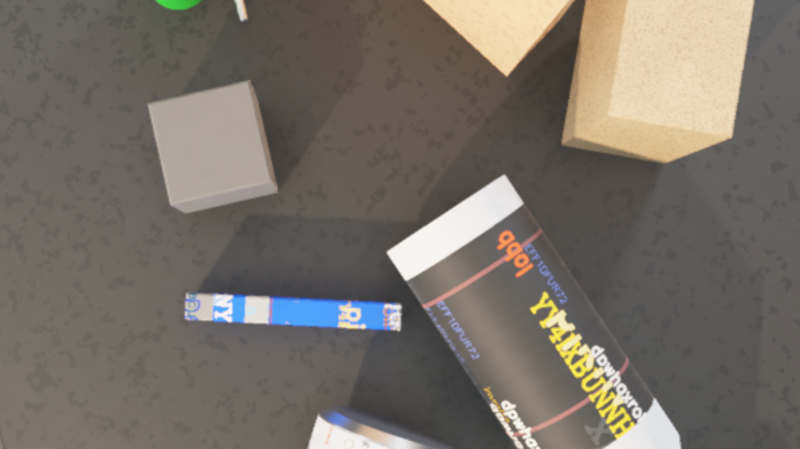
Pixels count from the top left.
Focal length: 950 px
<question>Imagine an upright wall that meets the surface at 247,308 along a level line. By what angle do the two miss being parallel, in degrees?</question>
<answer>90</answer>
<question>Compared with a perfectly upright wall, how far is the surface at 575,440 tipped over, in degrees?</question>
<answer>68</answer>
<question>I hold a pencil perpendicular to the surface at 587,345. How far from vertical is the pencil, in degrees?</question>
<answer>29</answer>
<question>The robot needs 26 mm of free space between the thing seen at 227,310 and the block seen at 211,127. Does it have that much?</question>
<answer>yes</answer>
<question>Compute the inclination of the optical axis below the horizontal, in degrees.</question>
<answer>84</answer>
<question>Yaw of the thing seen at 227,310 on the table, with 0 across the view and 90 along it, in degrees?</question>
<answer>3</answer>
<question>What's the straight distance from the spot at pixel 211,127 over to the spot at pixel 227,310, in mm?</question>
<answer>81</answer>
